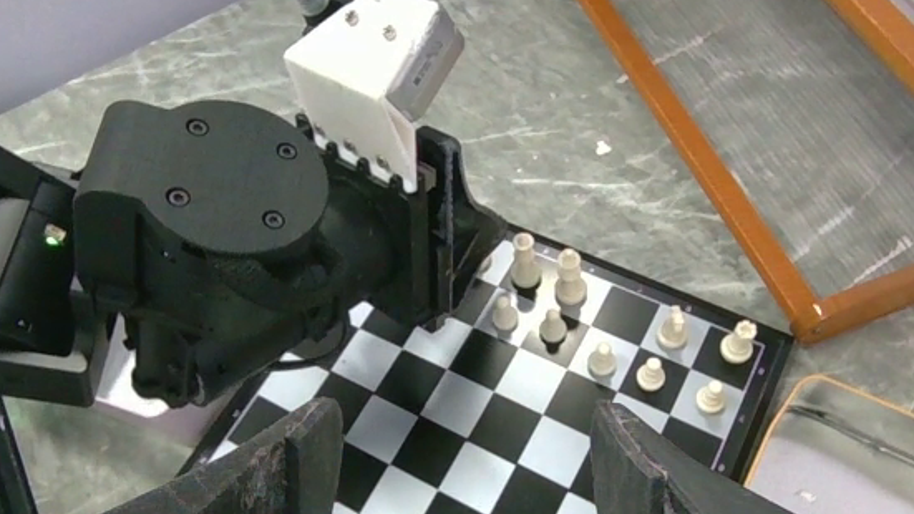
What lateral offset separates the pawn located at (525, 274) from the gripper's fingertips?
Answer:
2.4 centimetres right
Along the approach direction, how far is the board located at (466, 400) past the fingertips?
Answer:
15.6 centimetres
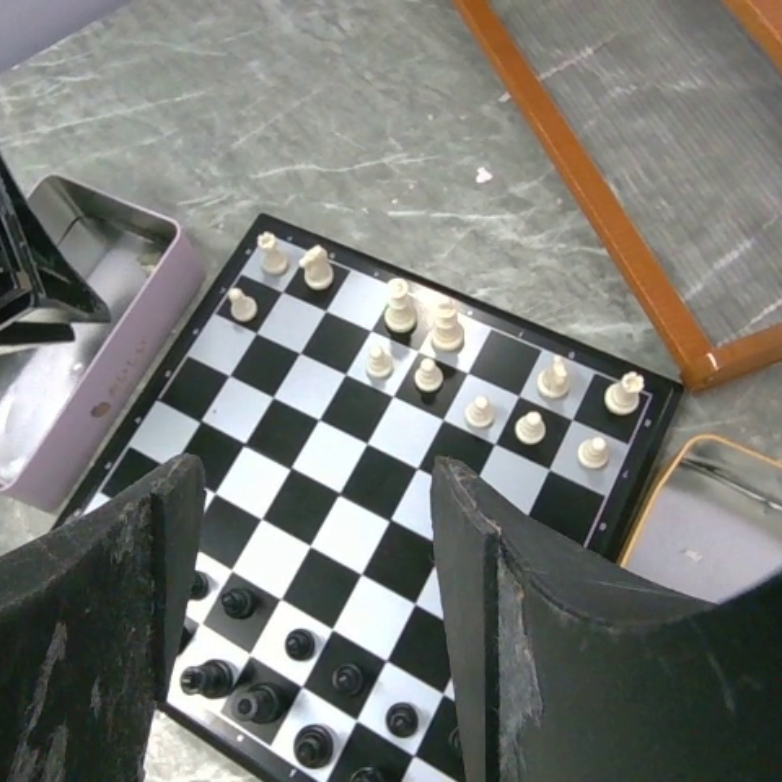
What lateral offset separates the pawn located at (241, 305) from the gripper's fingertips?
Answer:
5.7 centimetres left
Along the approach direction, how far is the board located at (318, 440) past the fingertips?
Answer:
15.5 centimetres
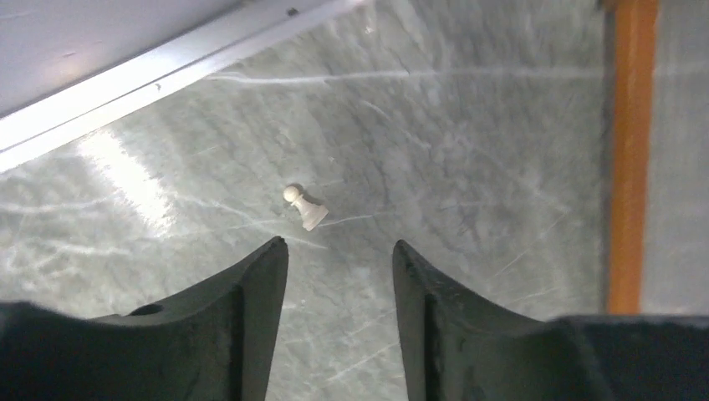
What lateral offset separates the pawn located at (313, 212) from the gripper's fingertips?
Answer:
1.6 centimetres left
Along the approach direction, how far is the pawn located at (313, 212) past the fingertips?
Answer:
3.8 centimetres
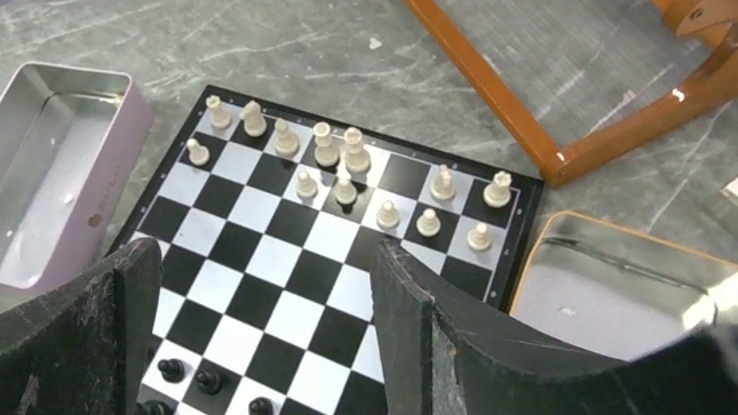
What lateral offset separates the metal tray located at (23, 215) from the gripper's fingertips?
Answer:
21.9 centimetres left
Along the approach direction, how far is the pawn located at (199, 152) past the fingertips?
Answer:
23.3 centimetres
